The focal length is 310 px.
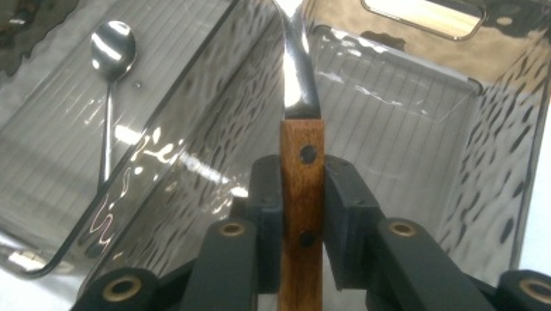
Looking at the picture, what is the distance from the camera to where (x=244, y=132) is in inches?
8.64

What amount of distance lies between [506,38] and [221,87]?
200 millimetres

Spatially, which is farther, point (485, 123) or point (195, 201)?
point (485, 123)

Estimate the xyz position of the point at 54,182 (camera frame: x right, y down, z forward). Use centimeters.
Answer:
(-15.8, 1.9, 21.5)

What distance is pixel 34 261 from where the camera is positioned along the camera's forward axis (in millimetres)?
195

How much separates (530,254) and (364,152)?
126 mm

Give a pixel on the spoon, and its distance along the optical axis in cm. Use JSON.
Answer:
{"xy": [112, 47], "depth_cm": 23.6}

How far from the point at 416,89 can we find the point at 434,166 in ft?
0.222

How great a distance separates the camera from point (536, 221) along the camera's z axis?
21.1 centimetres

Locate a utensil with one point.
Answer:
(302, 152)

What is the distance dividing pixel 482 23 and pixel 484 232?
0.148 meters

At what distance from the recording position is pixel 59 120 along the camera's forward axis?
23.5cm

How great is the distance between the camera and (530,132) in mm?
156

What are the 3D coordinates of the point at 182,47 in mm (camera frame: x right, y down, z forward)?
(-80, -94, 264)

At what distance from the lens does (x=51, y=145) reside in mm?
226

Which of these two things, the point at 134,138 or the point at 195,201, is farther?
the point at 134,138

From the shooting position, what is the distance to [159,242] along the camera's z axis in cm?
16.5

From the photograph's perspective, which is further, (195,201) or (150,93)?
(150,93)

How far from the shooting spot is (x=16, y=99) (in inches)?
9.28
